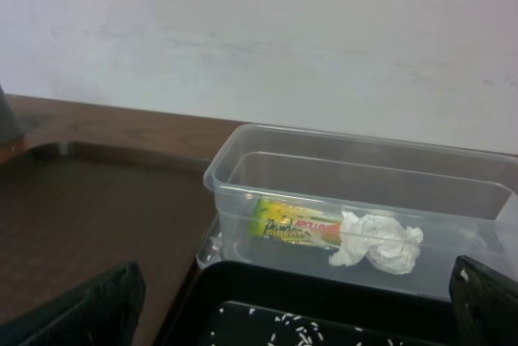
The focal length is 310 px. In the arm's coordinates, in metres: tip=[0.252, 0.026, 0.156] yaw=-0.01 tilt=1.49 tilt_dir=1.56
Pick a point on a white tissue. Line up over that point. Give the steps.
White tissue: pixel (375, 238)
Going straight down, the gripper lands: below the image
Gap right in the image ≈ 0.075 m
Gap up in the image ≈ 0.135 m
Image right, in the arm's axes = (cos(yaw), sin(yaw)) = (cos(-0.01), sin(-0.01)) = (1.000, -0.010)
Image up, in the arm's axes = (-sin(yaw), cos(yaw)) = (0.010, 1.000)
Move = gap right · image right + gap up · image up = 0.075 · (1.000, -0.010) + 0.135 · (0.010, 1.000) = (0.076, 0.134) m
Goal = tip + move = (0.252, 0.026) + (0.076, 0.134) = (0.328, 0.160) m
Length of the move = √(0.076² + 0.134²) = 0.154 m
Lined up before the move (within 0.02 m)? 0.154 ≥ 0.02, so no
